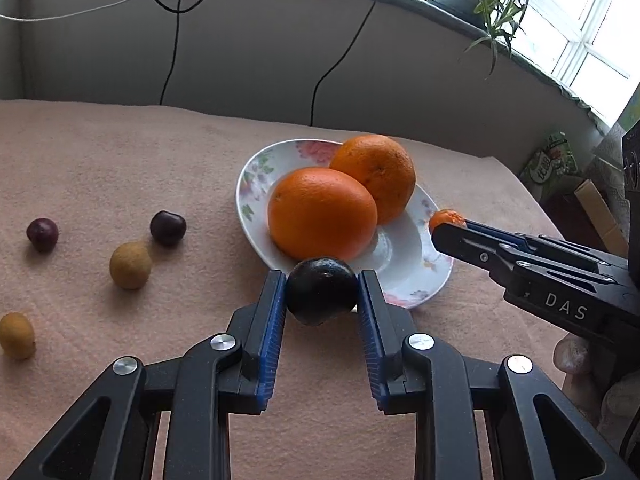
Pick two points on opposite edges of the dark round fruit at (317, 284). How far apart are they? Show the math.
Physical size ≈ 2.2 cm
Edge pixels: (306, 260), (332, 316)
Apparent size = sqrt((332 - 306)^2 + (316 - 260)^2) = 62 px
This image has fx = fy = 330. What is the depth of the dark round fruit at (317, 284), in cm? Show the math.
Depth = focal length * physical size / apparent size = 330 * 2.2 / 62 = 11.7 cm
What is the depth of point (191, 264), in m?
0.202
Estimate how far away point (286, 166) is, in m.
0.280
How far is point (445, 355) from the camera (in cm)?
7.2
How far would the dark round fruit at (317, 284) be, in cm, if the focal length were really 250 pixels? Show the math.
Depth = focal length * physical size / apparent size = 250 * 2.2 / 62 = 8.9 cm
